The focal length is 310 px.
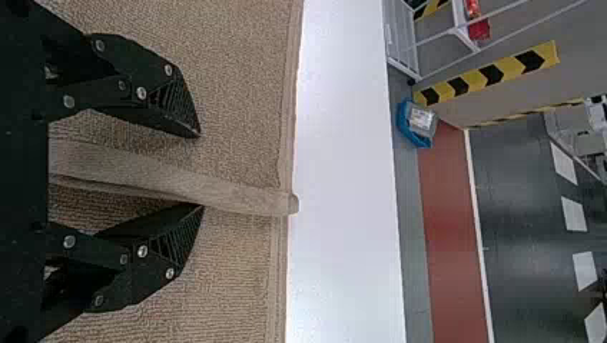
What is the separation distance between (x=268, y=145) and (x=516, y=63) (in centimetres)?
193.9

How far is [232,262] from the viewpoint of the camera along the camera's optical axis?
22.6 cm

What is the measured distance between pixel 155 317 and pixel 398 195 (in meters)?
1.76

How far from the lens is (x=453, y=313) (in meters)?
2.06

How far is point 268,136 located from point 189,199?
95mm

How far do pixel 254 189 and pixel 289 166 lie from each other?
47 millimetres

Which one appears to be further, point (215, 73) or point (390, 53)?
point (390, 53)

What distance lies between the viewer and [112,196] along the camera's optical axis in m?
0.19

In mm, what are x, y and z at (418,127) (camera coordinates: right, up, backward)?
(689, 264, -1933)

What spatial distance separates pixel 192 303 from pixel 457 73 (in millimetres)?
2096

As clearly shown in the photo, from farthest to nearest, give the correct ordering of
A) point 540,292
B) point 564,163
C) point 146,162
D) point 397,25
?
point 564,163 → point 540,292 → point 397,25 → point 146,162

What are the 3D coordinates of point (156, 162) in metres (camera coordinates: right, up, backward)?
(-0.093, 0.005, -0.190)

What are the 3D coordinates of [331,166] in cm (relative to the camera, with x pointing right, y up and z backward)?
(2.3, 0.4, -30.3)

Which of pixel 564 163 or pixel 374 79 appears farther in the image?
pixel 564 163

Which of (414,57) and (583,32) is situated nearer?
(583,32)

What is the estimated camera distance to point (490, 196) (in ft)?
9.57

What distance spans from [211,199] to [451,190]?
2.45m

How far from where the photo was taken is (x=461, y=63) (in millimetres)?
1887

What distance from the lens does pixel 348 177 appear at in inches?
12.46

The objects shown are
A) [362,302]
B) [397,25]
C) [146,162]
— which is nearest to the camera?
[146,162]

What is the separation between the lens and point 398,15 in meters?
2.05

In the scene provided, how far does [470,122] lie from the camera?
2.46 meters

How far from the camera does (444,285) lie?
2.05 m
